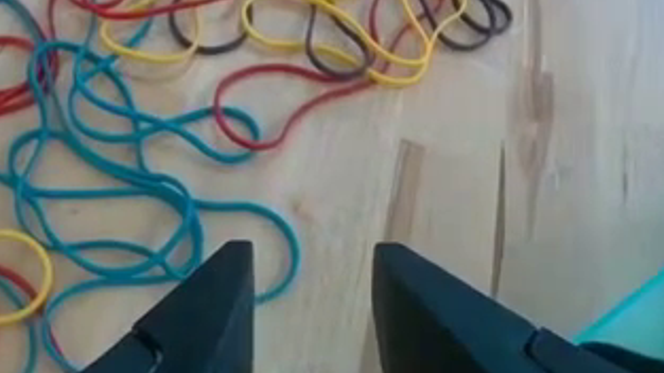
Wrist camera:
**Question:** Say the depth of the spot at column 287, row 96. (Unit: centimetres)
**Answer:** I'd estimate 28.5 centimetres.

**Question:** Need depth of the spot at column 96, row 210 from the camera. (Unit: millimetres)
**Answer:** I'd estimate 238 millimetres.

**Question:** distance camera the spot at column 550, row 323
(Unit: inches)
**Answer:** The spot at column 550, row 323 sits about 10.4 inches away.

